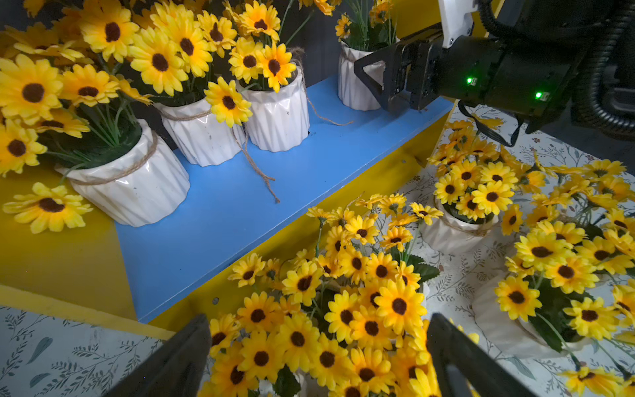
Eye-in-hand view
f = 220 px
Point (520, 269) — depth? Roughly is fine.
roughly 23 centimeters
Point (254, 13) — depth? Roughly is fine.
roughly 20 centimeters
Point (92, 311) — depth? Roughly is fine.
roughly 16 centimeters
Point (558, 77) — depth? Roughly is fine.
roughly 18 centimeters
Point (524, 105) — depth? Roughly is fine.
roughly 21 centimeters
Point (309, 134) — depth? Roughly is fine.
roughly 34 centimeters
